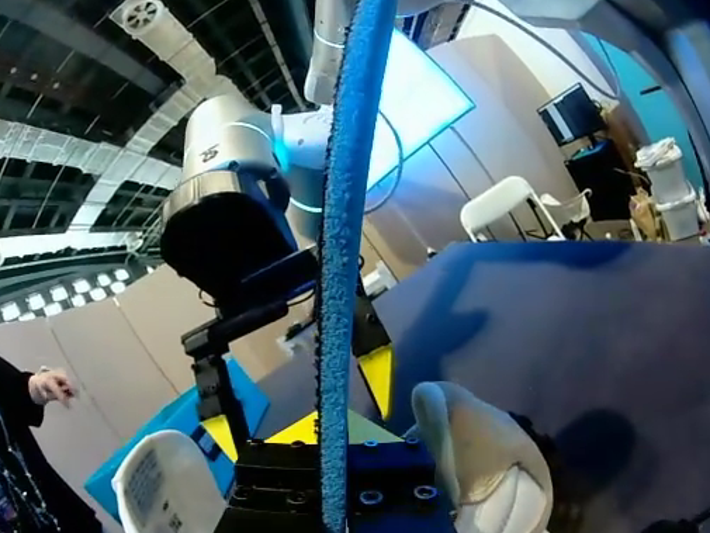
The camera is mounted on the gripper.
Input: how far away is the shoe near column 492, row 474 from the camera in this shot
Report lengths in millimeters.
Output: Its depth is about 70 millimeters.
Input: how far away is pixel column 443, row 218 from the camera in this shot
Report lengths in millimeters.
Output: Its depth is about 2067 millimeters.
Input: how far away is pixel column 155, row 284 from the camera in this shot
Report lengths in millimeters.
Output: Its depth is about 2233 millimeters.
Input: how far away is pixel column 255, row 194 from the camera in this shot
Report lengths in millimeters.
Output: Its depth is about 153 millimeters.
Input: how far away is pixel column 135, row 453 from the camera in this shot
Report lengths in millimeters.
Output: Its depth is about 78 millimeters.
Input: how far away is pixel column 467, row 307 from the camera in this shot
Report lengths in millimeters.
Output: Its depth is about 439 millimeters.
